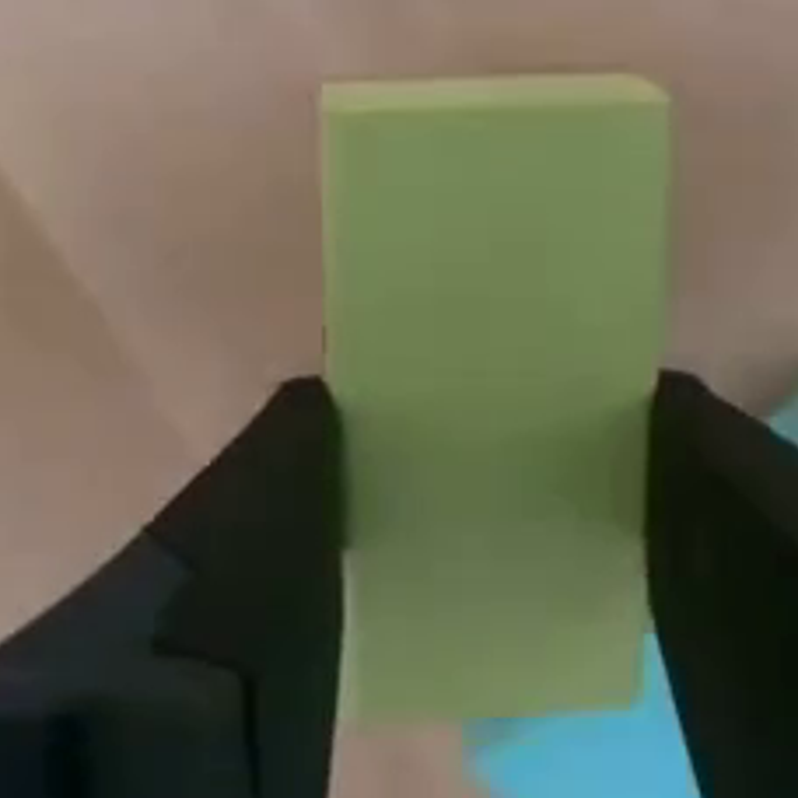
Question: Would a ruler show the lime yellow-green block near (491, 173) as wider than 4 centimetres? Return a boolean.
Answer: false

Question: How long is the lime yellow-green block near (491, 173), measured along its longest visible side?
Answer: Looks like 5.7 centimetres.

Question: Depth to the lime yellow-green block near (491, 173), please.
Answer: It's 9.0 centimetres away.

